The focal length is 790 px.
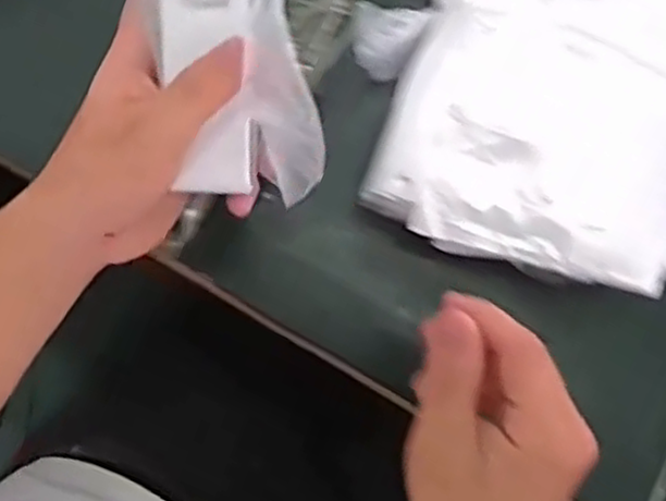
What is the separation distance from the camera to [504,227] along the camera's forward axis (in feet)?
1.437

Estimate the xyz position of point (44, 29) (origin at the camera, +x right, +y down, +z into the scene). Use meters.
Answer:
(-0.186, -0.142, 0.483)

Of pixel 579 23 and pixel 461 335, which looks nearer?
pixel 461 335

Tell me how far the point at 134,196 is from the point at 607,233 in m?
0.254

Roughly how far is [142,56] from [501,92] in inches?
8.01

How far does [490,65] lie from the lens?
1.423ft

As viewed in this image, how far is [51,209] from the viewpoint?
13.19 inches

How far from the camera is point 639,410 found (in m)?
0.496

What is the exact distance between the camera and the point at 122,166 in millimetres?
321

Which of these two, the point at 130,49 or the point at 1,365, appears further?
the point at 1,365

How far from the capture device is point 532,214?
43.4cm

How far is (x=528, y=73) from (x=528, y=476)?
0.215 metres

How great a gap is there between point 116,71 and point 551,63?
0.795 ft

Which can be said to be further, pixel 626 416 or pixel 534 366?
pixel 626 416

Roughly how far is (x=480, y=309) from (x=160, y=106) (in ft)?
0.545

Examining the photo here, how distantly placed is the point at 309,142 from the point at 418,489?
16.3cm

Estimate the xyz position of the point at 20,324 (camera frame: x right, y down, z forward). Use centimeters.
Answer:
(-14.9, 3.5, 36.7)

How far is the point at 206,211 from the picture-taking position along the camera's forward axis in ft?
1.495

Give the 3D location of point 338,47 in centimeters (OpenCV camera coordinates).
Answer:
(0.4, -12.7, 48.2)

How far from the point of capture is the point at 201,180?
0.347m

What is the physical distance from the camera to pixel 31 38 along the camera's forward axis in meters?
0.486

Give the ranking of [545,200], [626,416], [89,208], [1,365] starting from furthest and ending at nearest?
1. [626,416]
2. [545,200]
3. [1,365]
4. [89,208]

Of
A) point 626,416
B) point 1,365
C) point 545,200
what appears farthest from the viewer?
point 626,416
